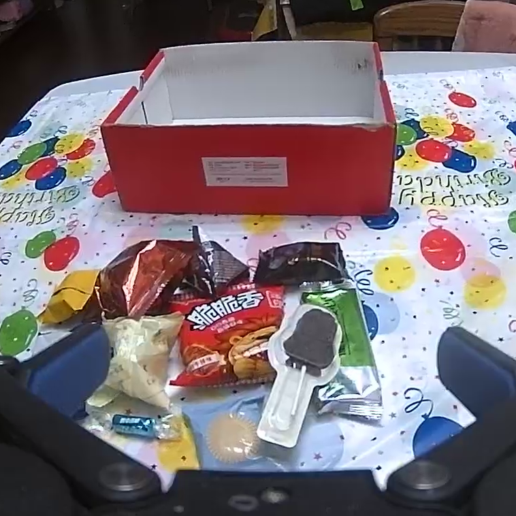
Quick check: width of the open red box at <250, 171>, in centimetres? approx. 27.7 cm
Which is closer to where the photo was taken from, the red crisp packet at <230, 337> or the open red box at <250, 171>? the red crisp packet
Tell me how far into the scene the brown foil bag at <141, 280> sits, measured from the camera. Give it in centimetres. approx. 37.9 cm
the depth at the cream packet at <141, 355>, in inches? approx. 13.5 in
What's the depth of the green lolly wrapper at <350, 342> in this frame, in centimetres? approx. 36.7 cm
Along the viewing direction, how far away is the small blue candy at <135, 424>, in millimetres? approx. 326 mm
